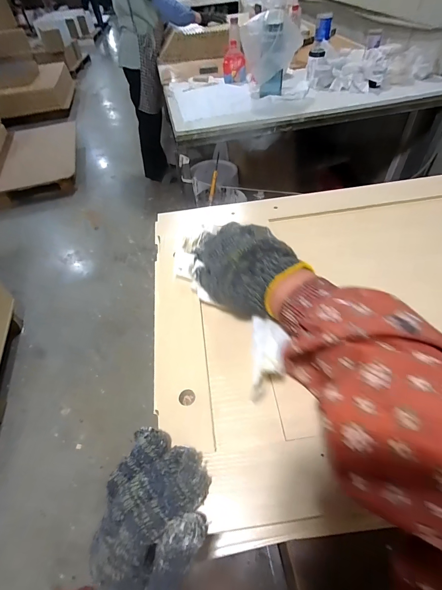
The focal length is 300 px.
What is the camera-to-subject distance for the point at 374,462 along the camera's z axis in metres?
0.167

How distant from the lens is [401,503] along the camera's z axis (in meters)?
0.148

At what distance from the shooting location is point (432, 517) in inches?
5.38

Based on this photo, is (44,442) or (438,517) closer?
(438,517)

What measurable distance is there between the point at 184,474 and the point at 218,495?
30mm

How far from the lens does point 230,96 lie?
1310 mm

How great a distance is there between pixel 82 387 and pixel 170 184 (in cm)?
169.9

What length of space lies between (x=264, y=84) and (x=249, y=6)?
1194mm

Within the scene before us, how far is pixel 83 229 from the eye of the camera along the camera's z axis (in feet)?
6.987

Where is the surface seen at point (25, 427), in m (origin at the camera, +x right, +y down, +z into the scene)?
(-0.842, 0.570, 1.303)

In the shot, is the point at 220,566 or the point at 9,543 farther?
the point at 9,543

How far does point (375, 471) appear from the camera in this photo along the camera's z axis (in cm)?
16.6

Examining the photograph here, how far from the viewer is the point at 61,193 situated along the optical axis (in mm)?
2315

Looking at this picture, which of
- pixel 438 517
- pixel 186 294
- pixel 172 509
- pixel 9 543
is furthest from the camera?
pixel 9 543

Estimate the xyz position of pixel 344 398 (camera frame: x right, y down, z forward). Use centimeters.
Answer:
(7.8, 6.5, 19.0)

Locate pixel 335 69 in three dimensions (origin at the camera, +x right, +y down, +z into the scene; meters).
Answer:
(0.483, -0.953, 1.276)

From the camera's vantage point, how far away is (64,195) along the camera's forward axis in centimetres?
233.5

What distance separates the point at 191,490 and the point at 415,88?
61.67 inches

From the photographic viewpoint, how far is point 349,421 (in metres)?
0.183

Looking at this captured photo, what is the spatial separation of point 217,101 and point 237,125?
243 mm

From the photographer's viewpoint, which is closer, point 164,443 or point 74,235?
point 164,443

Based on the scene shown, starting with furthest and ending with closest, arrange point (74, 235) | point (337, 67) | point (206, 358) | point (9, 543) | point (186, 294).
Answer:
point (74, 235) > point (337, 67) > point (9, 543) > point (186, 294) > point (206, 358)

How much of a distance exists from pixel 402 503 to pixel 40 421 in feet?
5.005
